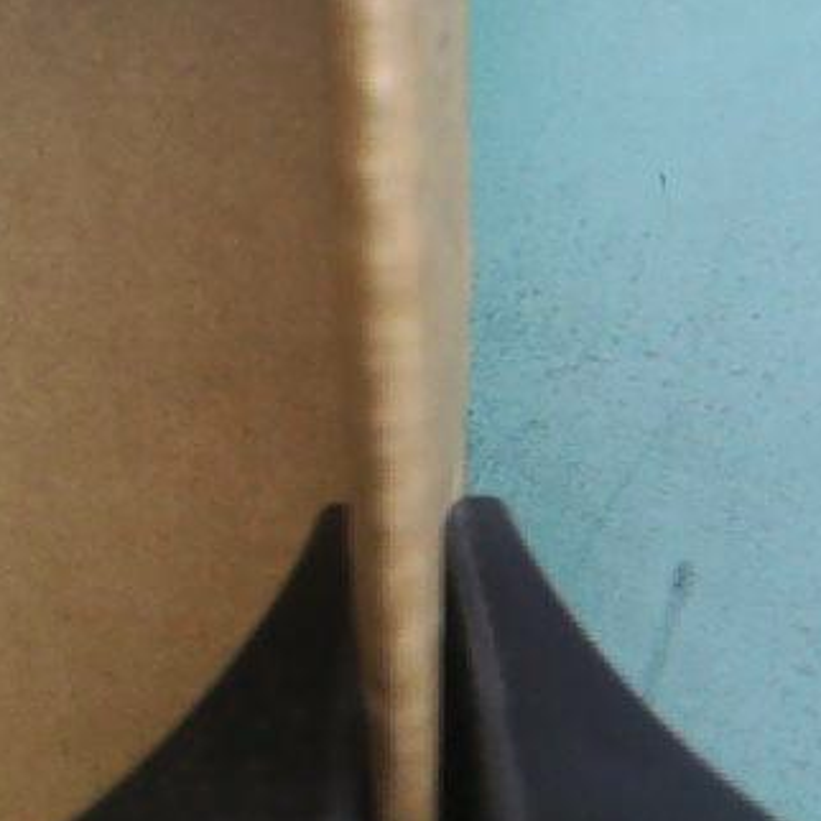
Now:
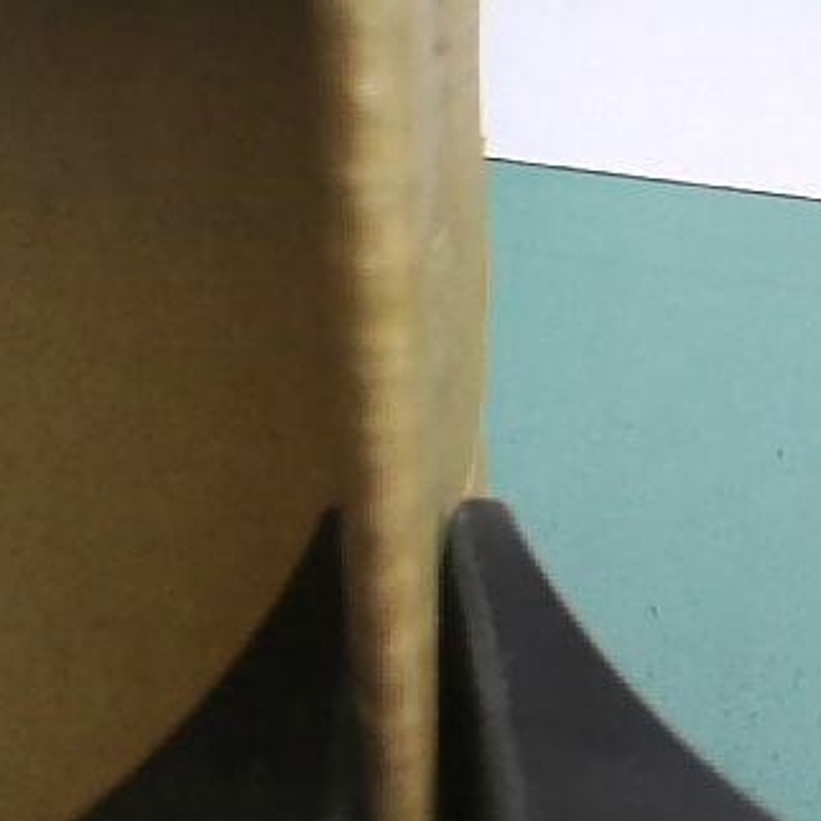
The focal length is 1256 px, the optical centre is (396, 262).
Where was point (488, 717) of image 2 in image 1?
on the gripper
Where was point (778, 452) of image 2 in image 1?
[797, 28]
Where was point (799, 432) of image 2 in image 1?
out of view
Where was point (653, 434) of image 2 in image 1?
[668, 5]
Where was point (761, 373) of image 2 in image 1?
out of view
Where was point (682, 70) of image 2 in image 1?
out of view
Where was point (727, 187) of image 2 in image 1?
out of view
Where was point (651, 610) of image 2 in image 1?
[633, 172]
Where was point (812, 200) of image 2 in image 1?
out of view
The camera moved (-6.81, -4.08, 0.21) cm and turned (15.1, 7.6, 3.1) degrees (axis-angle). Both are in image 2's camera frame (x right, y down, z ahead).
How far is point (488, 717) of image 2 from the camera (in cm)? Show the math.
Same point in image 1: it moves with the camera, so can't triangulate
Depth ≈ 8.2 cm
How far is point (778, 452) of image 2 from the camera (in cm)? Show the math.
Same point in image 1: (797, 28)
Lens distortion: small
Without the rotation = (797, 28) rotated by (-15.1, -7.6, -3.1) degrees = (611, 348)
Disparity in x = 611 − 778 = -167 px
Pixels from centre = 611 − 396 = 215 px
Depth = (focal length × move right − pixels from centre × move ahead) / disparity = (1256 × (-6.81) − 215 × 0.21) / (-167) = (-8553.36 − 45.15) / (-167) = -8598.51 / (-167) = 51.5 cm
